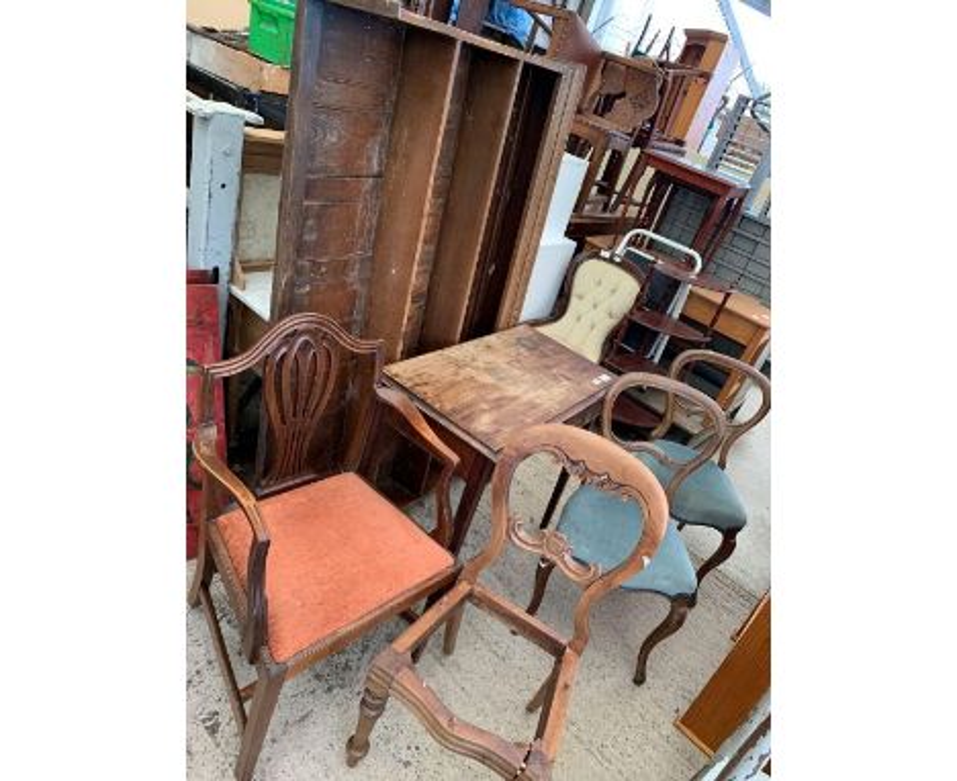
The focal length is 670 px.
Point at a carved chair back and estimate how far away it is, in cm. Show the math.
Location: (553, 542)
Edge pixels: (569, 426), (579, 653)
Span in the image = √((579 − 569)² + (653 − 426)²) = 227 px
Actual span ≈ 42.5 cm
Distance = focal length × actual span ÷ span in the image = 670 × 42.5 ÷ 227 = 125.4 cm
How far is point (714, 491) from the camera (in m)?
1.967
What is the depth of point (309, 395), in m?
1.525
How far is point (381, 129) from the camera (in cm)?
157.0
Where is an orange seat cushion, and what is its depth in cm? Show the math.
Location: (332, 559)
Edge pixels: (238, 577), (434, 540)
Span in the image = √((434 − 238)² + (577 − 540)²) = 199 px
Actual span ≈ 42.2 cm
Distance = focal length × actual span ÷ span in the image = 670 × 42.2 ÷ 199 = 142.1 cm
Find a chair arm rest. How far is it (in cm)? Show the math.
Location: (256, 544)
Edge pixels: (211, 424), (254, 659)
Span in the image = √((254 − 211)² + (659 − 424)²) = 239 px
Actual span ≈ 43.5 cm
Distance = focal length × actual span ÷ span in the image = 670 × 43.5 ÷ 239 = 121.9 cm
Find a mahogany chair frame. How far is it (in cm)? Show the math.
Location: (681, 471)
Edge pixels: (636, 683), (669, 381)
Span in the image = √((669 − 636)² + (683 − 381)²) = 304 px
Actual span ≈ 77.7 cm
Distance = focal length × actual span ÷ span in the image = 670 × 77.7 ÷ 304 = 171.2 cm
